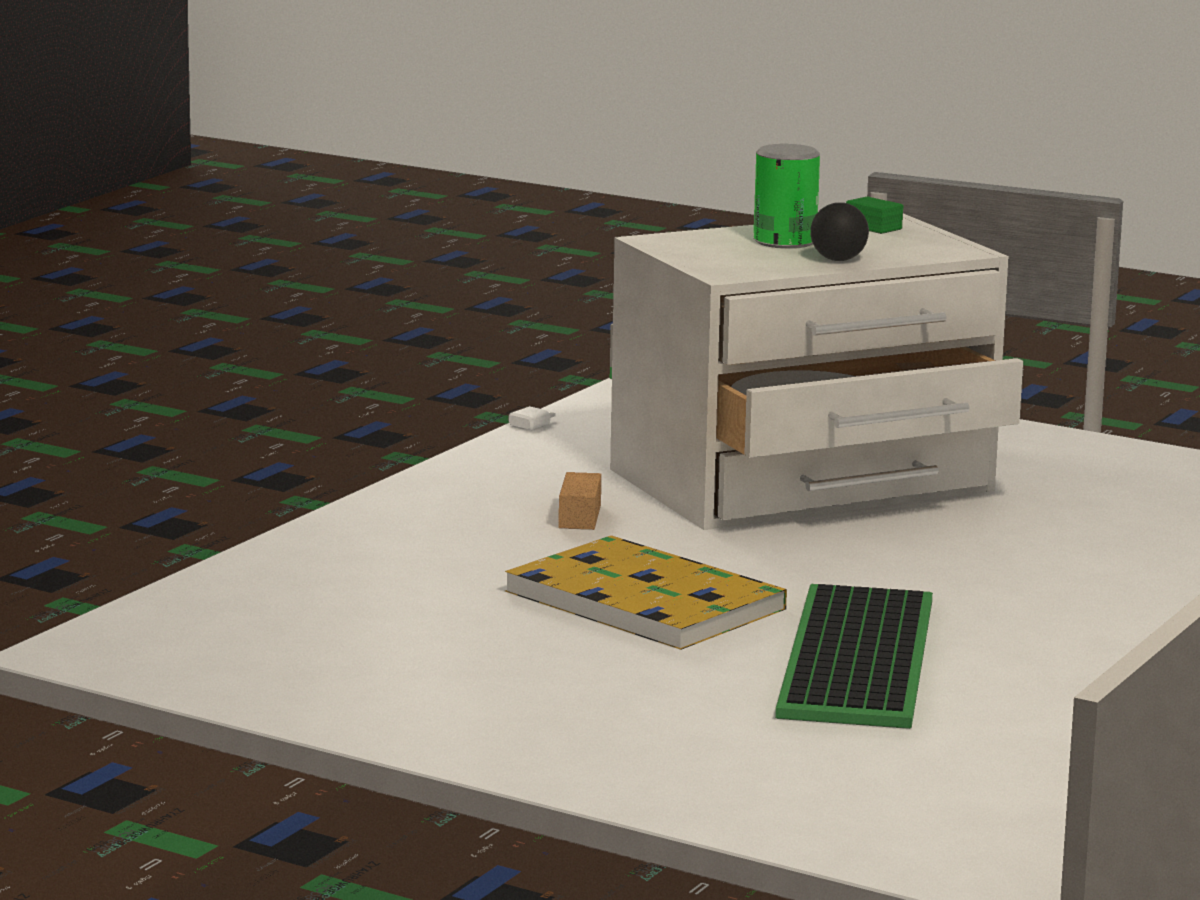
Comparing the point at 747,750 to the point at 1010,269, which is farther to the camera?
the point at 1010,269

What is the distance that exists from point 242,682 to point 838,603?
633 millimetres

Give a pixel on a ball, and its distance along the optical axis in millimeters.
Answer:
(839,231), 3512 millimeters

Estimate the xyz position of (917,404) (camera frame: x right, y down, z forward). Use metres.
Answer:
(0.357, -0.051, 3.505)

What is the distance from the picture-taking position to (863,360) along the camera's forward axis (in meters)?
3.757

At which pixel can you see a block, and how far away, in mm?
(880, 214), 3680 mm

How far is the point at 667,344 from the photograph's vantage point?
3.545 meters

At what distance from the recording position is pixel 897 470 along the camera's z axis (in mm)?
3552

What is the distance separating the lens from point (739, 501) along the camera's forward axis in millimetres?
3508

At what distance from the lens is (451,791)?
2.816m

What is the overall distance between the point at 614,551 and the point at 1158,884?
878 millimetres

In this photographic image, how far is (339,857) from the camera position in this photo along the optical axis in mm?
4519

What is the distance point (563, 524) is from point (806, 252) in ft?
1.400

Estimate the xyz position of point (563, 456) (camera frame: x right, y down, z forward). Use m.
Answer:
(-0.044, 0.008, 3.772)

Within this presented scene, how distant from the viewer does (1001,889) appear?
261.6cm

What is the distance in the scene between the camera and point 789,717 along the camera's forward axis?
116.89 inches

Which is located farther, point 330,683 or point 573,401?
point 573,401

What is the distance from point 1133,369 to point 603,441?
3.534m

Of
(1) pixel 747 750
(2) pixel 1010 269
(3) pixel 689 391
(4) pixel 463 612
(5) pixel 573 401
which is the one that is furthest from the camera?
(2) pixel 1010 269
